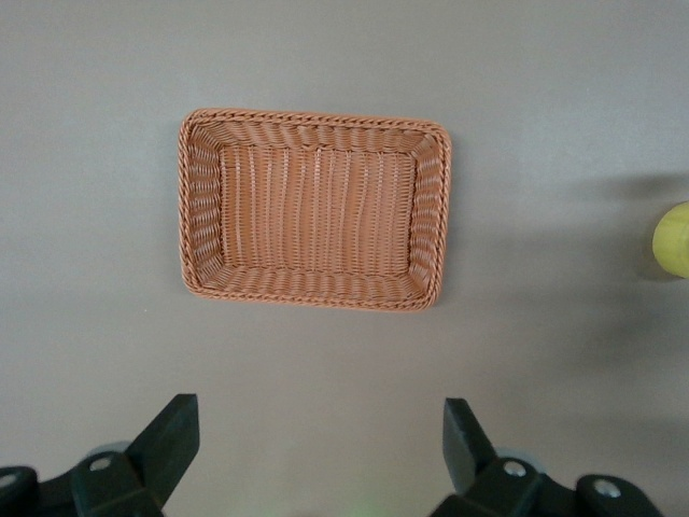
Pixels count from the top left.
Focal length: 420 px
How far forward, along the gripper's axis, is the empty brown wicker basket located at (312, 120) from the tips of the jaws?
about 377 millimeters
how much left or right till im lined up with the empty brown wicker basket located at (312, 120)
34 millimeters left
Homework: in the wrist camera image, how far above or below the gripper axis is the empty brown wicker basket located at (312, 120)?
209 millimeters up
